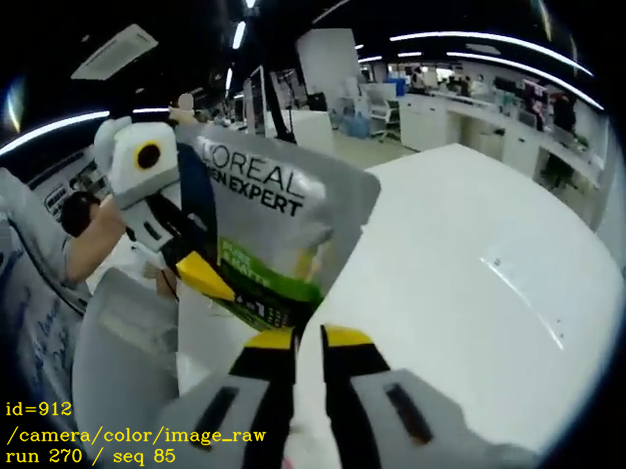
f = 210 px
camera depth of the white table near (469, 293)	24.9 cm
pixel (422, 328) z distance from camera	23.8 cm
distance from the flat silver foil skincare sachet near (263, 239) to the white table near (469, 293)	33.0 cm
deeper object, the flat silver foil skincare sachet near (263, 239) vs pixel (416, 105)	Pixel (416, 105)
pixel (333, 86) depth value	325.1 cm
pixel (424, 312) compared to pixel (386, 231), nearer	Pixel (424, 312)
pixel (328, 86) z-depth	325.2 cm
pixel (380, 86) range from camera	242.7 cm
